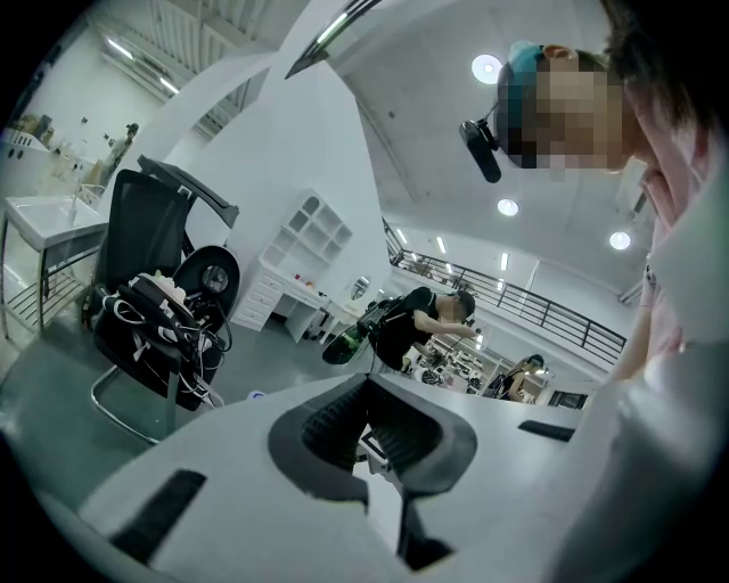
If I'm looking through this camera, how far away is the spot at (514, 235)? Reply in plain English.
The spot at (514, 235) appears at a camera distance of 4.07 meters.
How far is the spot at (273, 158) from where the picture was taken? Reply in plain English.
The spot at (273, 158) appears at a camera distance of 1.66 meters.
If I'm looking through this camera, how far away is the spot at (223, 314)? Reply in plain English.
Along the camera's viewing axis, the spot at (223, 314) is 0.60 meters out.
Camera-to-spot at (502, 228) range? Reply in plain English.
The estimated depth of the spot at (502, 228) from the camera is 4.21 meters.
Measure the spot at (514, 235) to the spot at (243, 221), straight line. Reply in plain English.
The real-world distance between the spot at (514, 235) and the spot at (243, 221) is approximately 6.50 meters.
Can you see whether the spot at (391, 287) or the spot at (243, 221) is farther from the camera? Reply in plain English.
Between the spot at (391, 287) and the spot at (243, 221), the greater distance from the camera belongs to the spot at (391, 287).
